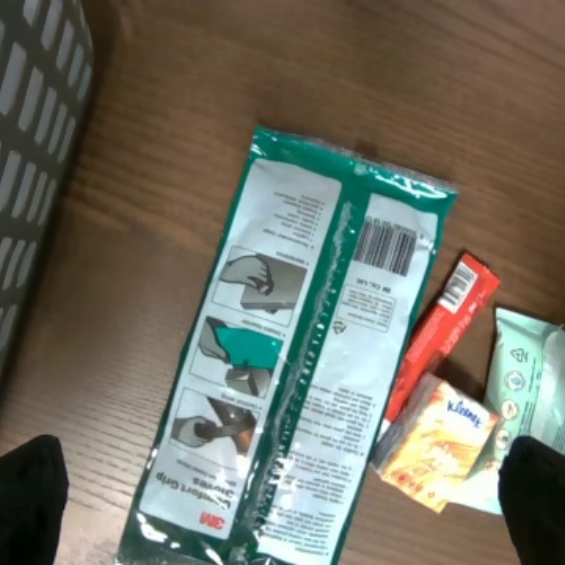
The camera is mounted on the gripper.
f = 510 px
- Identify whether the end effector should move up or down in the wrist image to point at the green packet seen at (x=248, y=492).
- Nudge it down.
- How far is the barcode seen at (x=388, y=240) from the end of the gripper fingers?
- Around 251 millimetres, I'd say.
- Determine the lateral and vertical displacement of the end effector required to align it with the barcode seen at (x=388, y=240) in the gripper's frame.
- Shift 69 millimetres to the right and 48 millimetres down.
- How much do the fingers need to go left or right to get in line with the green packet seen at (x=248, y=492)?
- Close to 20 millimetres to the left.
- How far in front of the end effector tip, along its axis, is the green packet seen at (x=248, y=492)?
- It's 158 millimetres.
